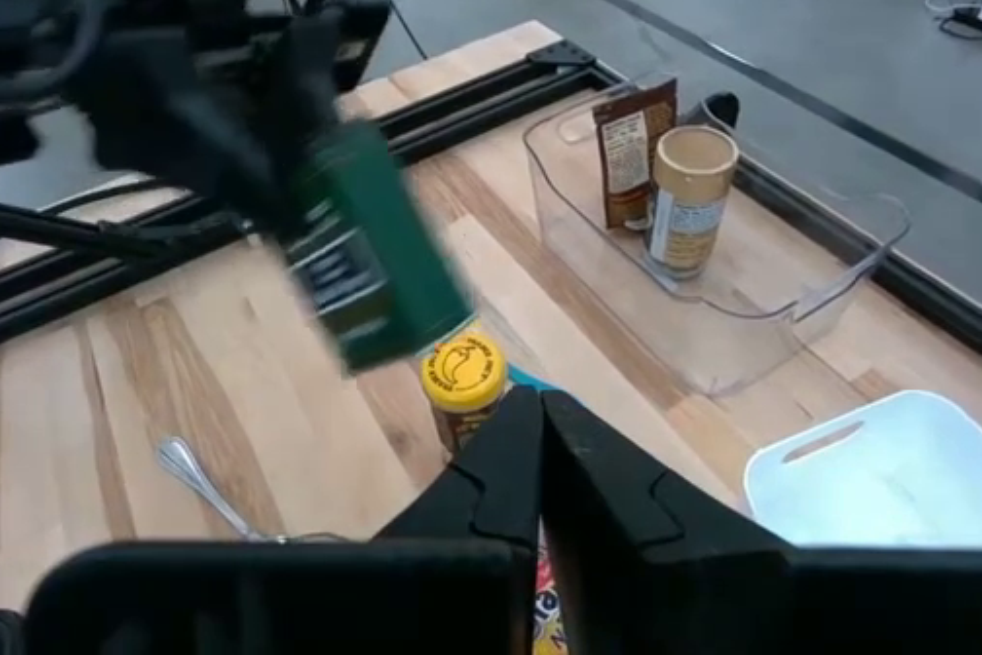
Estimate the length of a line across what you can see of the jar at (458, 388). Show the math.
Actual span ≈ 5.3 cm
Edges: (433, 413), (498, 349)
Span in the image = √((498 - 433)² + (413 - 349)²) = 91 px
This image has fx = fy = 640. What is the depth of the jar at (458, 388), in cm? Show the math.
Distance = focal length · actual span / span in the image = 640 · 5.3 / 91 = 37.3 cm
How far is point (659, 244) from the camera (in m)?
0.517
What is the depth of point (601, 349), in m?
0.499
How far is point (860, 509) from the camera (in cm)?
39.7
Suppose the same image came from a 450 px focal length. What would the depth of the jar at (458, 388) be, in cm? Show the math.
Distance = focal length · actual span / span in the image = 450 · 5.3 / 91 = 26.2 cm
